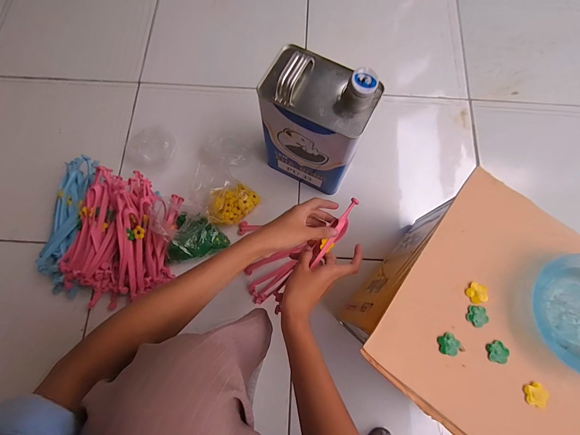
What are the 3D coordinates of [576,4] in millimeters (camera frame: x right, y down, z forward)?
(761, -565, 769)

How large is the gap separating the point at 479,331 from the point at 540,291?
0.280ft

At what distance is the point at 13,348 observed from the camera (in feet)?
2.283

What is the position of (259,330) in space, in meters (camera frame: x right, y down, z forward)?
(-0.038, 0.142, 0.363)

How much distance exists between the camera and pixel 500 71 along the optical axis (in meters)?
0.710

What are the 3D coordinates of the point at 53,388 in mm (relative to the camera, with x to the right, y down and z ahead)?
(-193, 140, 237)

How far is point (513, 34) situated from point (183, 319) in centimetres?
99.3

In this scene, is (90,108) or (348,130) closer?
(348,130)

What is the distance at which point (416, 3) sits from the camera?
30.68 inches

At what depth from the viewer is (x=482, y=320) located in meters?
0.328

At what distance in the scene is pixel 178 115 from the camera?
683 millimetres

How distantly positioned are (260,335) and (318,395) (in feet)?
0.341

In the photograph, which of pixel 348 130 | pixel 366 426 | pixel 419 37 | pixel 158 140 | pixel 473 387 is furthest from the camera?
pixel 419 37

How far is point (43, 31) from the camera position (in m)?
0.820

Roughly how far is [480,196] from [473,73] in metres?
0.517

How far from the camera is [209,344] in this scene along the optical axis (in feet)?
0.769

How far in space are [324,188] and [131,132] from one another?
45.2cm

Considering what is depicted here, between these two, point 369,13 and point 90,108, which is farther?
point 369,13

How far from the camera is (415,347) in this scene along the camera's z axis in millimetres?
322

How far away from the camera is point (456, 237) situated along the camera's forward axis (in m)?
0.356

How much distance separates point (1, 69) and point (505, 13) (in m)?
1.322

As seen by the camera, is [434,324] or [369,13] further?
[369,13]

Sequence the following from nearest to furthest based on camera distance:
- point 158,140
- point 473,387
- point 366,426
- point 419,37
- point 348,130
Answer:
point 473,387, point 348,130, point 366,426, point 158,140, point 419,37
